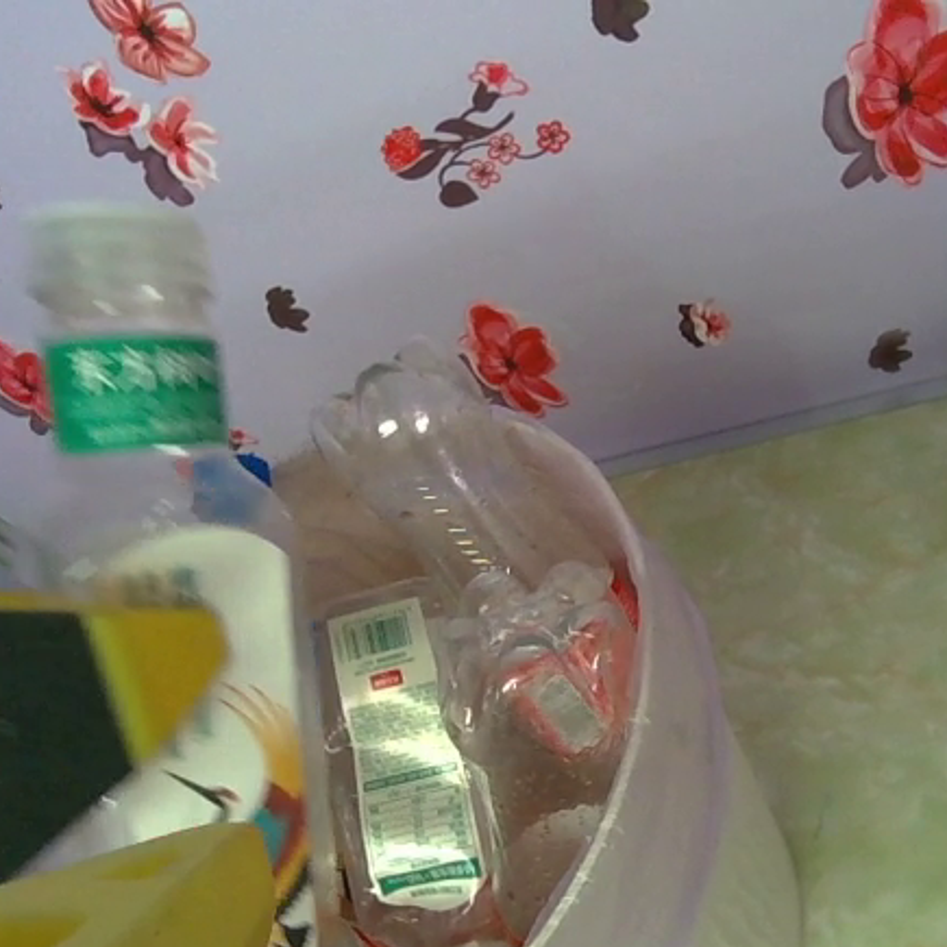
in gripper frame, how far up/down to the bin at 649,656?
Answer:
6.2 cm down
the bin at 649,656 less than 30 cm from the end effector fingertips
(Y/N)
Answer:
Y
